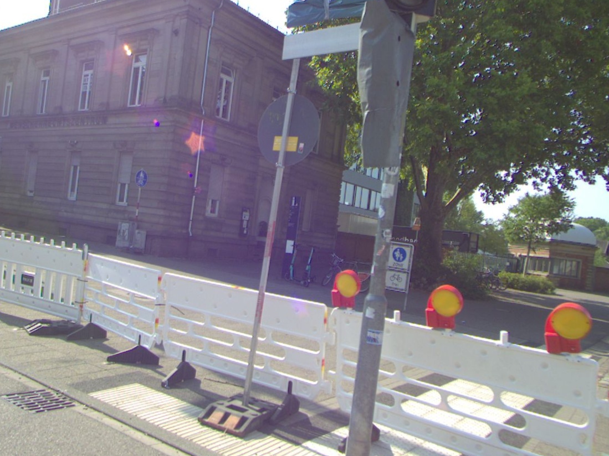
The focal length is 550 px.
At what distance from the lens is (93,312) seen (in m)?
8.24

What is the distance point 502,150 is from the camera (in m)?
16.7

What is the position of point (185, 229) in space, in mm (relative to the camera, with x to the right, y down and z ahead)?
(-4568, 60, 20552)

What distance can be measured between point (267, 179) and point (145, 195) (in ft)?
24.7

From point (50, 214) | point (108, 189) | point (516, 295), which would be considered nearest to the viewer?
point (108, 189)

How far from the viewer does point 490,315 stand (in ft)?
56.9

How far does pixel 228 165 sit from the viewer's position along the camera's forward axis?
73.8ft

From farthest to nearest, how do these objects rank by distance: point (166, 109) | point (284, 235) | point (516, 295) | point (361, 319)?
point (516, 295)
point (284, 235)
point (166, 109)
point (361, 319)

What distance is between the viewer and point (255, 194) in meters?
24.0

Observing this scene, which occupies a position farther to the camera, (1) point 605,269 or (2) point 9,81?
(1) point 605,269

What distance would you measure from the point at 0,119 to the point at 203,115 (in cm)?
1300

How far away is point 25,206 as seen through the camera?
24753 mm

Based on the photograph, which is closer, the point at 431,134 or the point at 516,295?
the point at 431,134

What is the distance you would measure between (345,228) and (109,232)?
16.4 metres

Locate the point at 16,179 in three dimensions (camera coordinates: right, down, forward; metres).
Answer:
(-14.14, -2.34, 25.26)

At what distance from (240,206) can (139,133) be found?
17.1 ft

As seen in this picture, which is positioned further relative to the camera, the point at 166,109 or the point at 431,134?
the point at 166,109

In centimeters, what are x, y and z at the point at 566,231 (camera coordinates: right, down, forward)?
(1572, 24, 3615)

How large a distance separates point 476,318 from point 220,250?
411 inches

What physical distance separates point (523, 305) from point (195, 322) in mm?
18312

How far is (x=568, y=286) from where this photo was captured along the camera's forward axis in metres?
44.3

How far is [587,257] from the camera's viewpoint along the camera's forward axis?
44863 mm

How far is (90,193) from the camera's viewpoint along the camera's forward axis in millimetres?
22055
